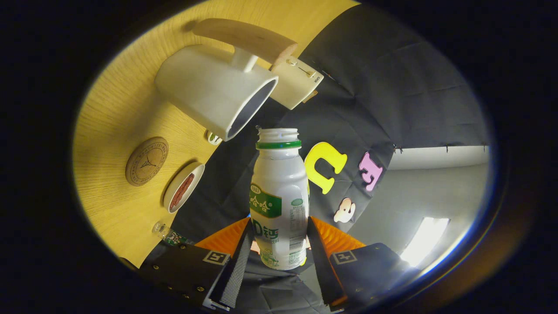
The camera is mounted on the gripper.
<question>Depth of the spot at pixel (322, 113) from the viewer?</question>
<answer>96.7 centimetres</answer>
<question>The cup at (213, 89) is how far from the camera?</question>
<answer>7.9 centimetres</answer>
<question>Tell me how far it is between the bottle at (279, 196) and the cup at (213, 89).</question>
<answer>10.0 centimetres</answer>
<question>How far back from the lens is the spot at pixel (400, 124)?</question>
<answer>97.8 centimetres</answer>
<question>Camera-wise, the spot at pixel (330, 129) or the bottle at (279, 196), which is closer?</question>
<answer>the bottle at (279, 196)</answer>
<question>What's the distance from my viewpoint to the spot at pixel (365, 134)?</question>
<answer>111.7 centimetres</answer>
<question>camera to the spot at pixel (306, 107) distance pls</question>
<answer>92.5 centimetres</answer>
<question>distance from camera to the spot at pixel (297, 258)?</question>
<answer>12.2 centimetres</answer>
